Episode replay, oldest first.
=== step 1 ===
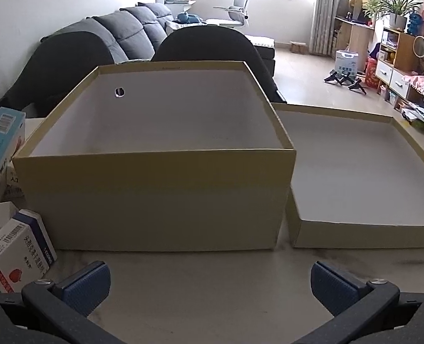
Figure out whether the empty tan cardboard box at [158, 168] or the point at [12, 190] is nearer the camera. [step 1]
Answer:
empty tan cardboard box at [158, 168]
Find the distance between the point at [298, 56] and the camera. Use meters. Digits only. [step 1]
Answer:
4.17
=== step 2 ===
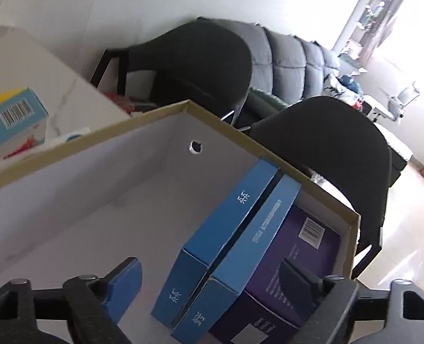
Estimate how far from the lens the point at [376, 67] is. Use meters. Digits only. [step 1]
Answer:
3.12
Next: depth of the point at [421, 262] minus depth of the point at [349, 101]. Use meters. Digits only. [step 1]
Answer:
-2.54
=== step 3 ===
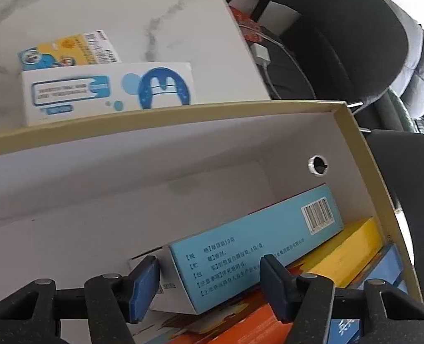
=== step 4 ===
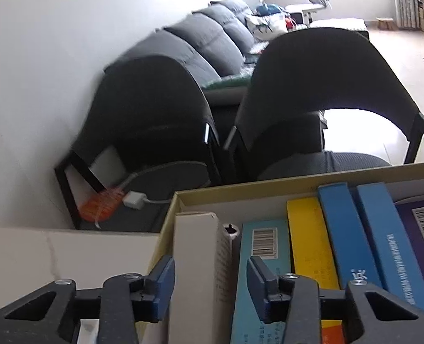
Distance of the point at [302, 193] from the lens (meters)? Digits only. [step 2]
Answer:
0.33
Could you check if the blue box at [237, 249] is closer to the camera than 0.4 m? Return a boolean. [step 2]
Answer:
true
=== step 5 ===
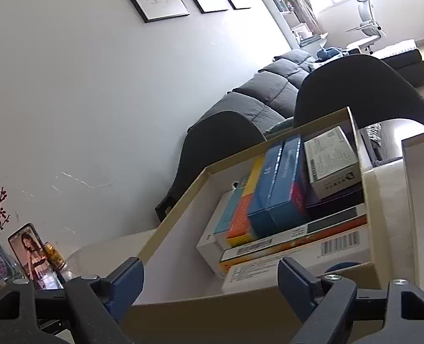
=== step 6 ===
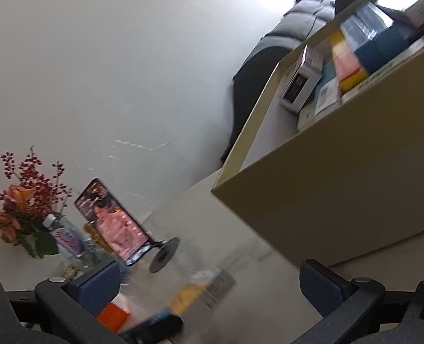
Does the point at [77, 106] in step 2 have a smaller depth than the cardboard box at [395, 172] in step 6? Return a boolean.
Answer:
false
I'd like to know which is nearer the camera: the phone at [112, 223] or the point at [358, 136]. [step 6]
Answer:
point at [358, 136]
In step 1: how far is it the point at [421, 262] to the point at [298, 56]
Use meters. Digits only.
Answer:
4.39
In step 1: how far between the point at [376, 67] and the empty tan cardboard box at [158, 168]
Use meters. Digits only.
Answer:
3.68
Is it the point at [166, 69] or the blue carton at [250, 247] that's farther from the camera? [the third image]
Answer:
point at [166, 69]
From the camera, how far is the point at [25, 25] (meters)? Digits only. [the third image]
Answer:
0.23
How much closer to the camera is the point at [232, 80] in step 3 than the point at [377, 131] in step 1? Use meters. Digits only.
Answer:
0.18
